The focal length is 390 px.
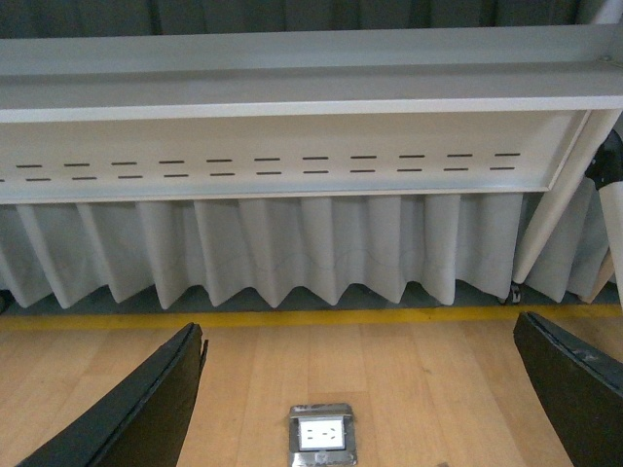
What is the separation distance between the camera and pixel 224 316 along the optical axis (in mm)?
948

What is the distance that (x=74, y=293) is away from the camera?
90.8 cm

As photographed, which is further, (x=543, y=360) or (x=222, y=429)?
(x=222, y=429)

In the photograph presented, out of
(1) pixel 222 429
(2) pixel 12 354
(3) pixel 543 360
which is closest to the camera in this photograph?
(3) pixel 543 360

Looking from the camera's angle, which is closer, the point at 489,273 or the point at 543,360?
the point at 543,360

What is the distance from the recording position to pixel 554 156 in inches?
27.65

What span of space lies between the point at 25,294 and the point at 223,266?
0.473 metres

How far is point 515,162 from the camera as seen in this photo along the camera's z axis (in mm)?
718

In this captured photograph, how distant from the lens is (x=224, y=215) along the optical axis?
0.835 metres

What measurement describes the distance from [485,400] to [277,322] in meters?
0.466

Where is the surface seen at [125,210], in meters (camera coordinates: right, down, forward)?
(-0.397, -0.059, 0.819)

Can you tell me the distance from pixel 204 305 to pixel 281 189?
15.82 inches

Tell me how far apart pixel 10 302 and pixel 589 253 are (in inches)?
57.12

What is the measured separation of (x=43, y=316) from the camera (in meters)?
0.970

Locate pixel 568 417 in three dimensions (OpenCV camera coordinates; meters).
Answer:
(0.055, 0.038, 0.082)

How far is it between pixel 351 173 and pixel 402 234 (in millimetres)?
198

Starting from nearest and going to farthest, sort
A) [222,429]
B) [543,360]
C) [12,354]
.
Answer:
[543,360] < [222,429] < [12,354]

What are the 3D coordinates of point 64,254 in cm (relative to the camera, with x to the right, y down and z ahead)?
(-56.4, 3.7, 87.7)

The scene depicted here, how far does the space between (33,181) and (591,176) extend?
1.050 meters

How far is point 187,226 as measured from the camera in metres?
0.851

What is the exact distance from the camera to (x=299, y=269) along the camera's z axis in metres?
0.912

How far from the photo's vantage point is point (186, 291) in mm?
1022
